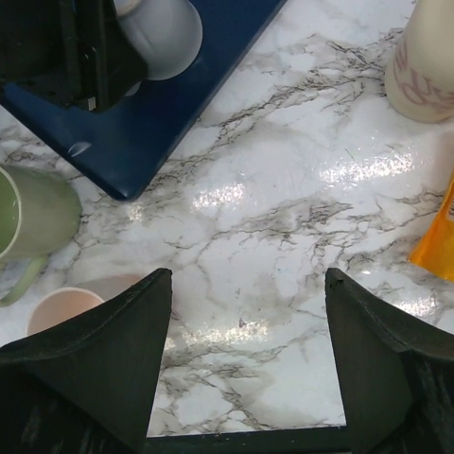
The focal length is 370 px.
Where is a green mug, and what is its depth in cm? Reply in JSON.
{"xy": [34, 218], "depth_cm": 30.8}
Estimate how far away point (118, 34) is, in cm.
27.5
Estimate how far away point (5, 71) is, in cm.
21.3
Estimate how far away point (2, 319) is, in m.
0.398
